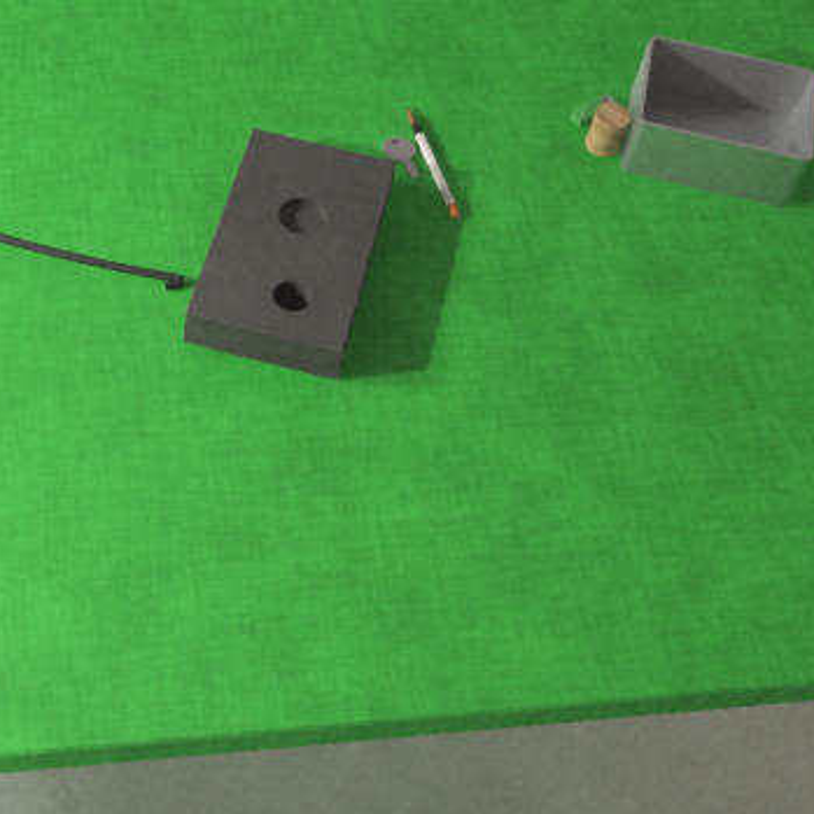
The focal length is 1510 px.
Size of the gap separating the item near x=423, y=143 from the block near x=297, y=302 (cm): 3.7
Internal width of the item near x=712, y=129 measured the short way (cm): 9.7
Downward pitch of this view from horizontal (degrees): 54
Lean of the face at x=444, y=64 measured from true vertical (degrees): 90
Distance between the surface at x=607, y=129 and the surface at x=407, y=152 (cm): 15.8
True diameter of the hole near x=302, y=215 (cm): 3.6
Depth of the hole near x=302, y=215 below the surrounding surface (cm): 0.8
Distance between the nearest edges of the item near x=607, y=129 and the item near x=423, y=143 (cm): 12.7
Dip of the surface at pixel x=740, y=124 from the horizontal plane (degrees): 0
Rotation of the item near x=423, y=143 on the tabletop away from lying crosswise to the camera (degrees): 71
